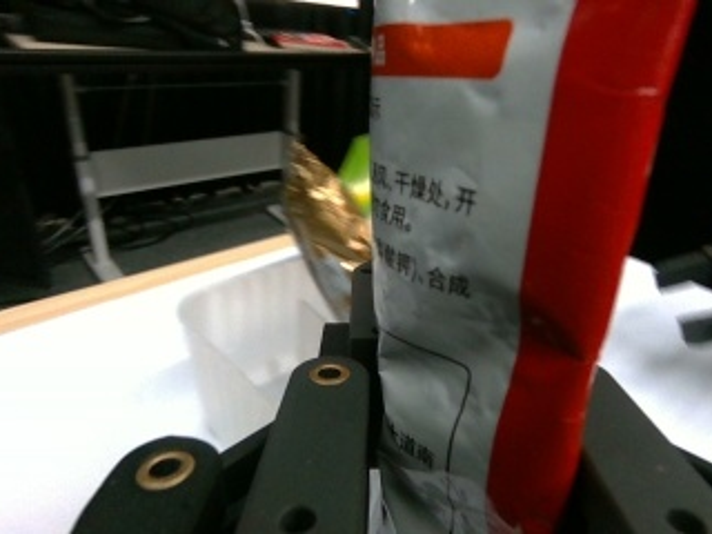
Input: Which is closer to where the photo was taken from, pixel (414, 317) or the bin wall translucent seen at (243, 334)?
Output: pixel (414, 317)
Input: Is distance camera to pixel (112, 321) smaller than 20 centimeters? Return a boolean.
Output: false
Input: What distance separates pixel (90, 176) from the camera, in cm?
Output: 153.0 centimeters
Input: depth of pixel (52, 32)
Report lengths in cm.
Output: 105.7 centimeters
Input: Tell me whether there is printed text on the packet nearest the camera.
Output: Yes, the nearest packet has printed text on it.
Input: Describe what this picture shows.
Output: A dark gripper is close to a silver and red packet with Chinese writing, with a translucent bin and a shiny gold item on a white table behind it.
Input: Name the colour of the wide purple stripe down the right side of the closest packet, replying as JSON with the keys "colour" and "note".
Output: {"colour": "red", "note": "The stripe is red, not purple."}
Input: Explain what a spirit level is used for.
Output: A spirit level is used to check whether a surface is level or plumb.
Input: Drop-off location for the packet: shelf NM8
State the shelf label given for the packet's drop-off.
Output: The packet's drop-off is shelf NM8.
